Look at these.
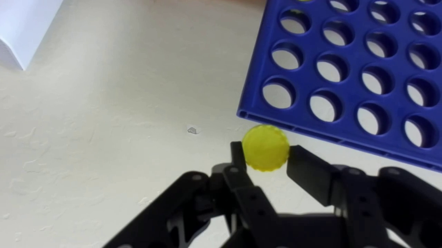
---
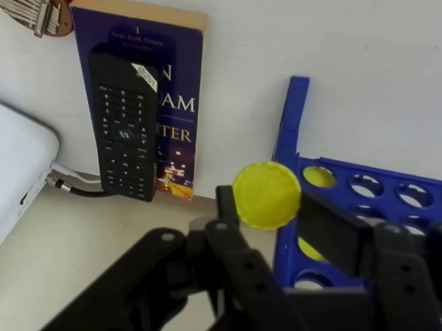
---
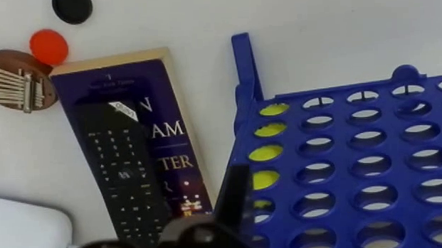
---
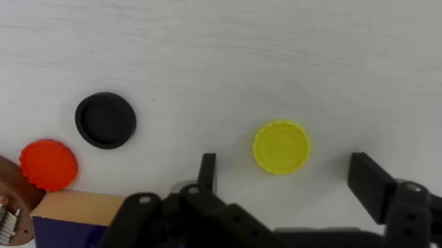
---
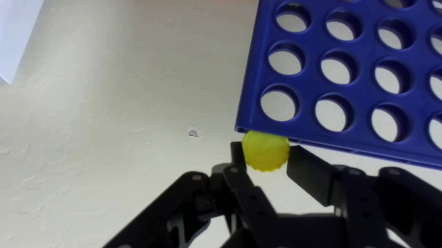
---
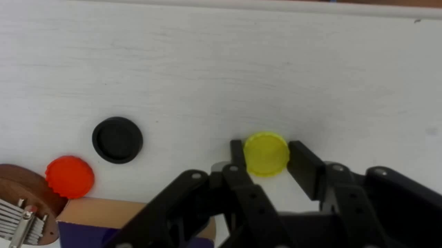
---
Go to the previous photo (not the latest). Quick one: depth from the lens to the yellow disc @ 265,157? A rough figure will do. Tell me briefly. Approximately 16 centimeters.
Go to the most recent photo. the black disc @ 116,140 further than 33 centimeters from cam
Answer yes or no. No
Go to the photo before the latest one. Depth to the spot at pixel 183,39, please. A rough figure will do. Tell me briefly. Maybe 37 centimeters.
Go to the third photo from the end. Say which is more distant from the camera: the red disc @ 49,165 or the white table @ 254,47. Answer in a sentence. It would be the red disc.
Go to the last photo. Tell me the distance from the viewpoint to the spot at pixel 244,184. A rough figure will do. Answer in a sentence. The depth is 11 centimeters.
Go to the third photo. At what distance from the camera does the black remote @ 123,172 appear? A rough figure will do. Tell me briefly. Around 48 centimeters.
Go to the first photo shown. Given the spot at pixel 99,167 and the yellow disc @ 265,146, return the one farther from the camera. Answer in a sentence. It's the spot at pixel 99,167.
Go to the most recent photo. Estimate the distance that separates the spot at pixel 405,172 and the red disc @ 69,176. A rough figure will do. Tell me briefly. Around 23 centimeters.
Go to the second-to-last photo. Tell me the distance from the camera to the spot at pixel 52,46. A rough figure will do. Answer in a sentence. I'd estimate 35 centimeters.
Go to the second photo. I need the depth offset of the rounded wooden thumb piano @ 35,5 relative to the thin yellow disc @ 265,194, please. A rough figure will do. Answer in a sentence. Depth difference is 11 centimeters.
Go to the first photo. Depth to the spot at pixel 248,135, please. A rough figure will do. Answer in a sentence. I'd estimate 16 centimeters.
